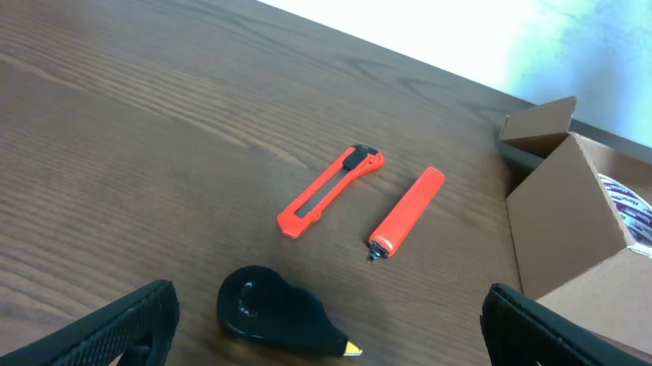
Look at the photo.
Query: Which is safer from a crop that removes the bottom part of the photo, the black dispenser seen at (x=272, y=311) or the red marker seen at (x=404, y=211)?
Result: The red marker
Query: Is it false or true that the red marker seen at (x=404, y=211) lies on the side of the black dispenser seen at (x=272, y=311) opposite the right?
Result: False
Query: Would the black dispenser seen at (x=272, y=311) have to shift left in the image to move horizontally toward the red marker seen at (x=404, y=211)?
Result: No
